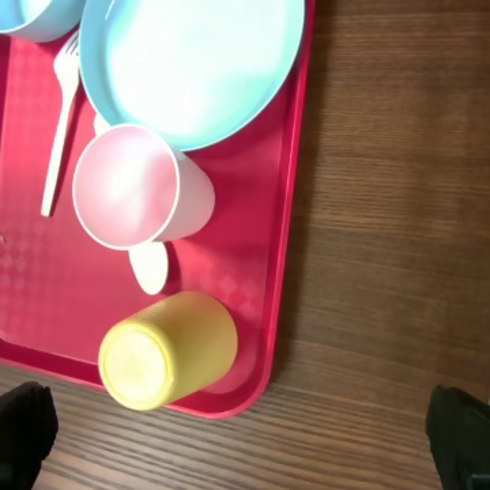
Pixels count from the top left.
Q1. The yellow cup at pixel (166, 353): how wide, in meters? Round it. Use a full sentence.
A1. To fit around the yellow cup at pixel (166, 353), the fingers should spread 0.06 m.

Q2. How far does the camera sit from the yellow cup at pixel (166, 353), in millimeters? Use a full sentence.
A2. The depth of the yellow cup at pixel (166, 353) is 261 mm.

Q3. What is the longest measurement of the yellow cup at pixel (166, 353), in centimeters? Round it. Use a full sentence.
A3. The overall length of the yellow cup at pixel (166, 353) works out to 10 cm.

